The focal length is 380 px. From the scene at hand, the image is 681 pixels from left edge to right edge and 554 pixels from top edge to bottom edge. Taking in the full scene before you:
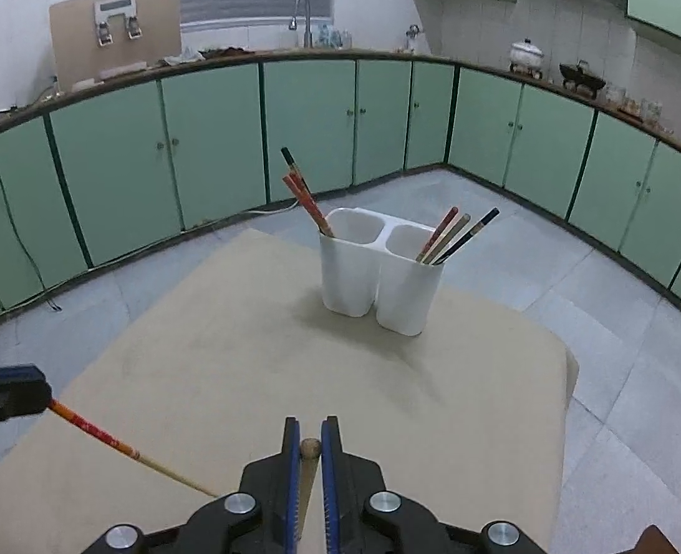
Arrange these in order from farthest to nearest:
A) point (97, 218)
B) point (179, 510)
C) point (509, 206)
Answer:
point (509, 206) → point (97, 218) → point (179, 510)

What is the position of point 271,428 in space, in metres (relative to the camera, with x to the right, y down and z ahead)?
(-0.070, 0.155, 0.369)

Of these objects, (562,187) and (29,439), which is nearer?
(29,439)

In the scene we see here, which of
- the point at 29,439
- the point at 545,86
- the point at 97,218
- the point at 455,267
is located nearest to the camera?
the point at 29,439

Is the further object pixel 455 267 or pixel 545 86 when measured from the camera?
pixel 545 86

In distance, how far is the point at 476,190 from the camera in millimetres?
2315

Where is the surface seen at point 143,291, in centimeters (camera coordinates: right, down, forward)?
(-75.8, 3.8, 134.1)

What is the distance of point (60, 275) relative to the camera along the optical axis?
1265 mm

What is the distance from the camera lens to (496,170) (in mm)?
2256

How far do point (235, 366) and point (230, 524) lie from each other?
15.18 inches

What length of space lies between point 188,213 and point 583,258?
6.462 feet

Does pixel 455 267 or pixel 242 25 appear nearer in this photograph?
pixel 455 267

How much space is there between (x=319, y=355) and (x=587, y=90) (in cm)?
234.5

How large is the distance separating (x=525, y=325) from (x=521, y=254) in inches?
52.58

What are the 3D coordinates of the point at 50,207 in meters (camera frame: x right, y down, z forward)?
(-1.075, -0.305, 1.126)

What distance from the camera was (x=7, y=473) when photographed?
0.269m

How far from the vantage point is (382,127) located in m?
2.014

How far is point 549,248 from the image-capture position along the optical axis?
1.794 m

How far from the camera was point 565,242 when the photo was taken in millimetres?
1874

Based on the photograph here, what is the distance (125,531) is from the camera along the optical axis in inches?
2.24

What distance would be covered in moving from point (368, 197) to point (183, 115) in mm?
1078

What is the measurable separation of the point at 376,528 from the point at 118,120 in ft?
4.989

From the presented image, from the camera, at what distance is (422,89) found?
6.768ft
